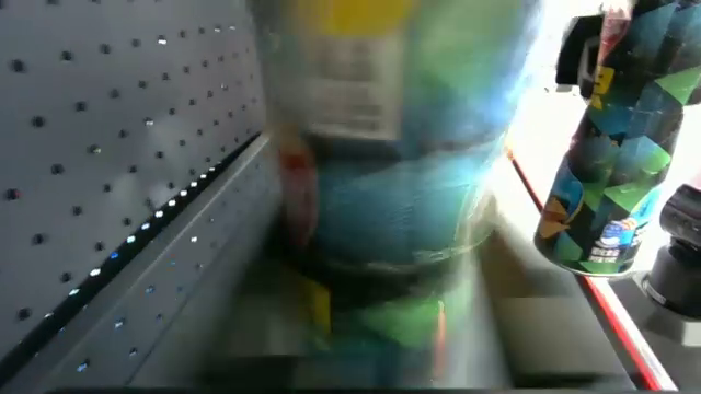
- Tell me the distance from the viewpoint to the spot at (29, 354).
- It's about 17.6cm away.
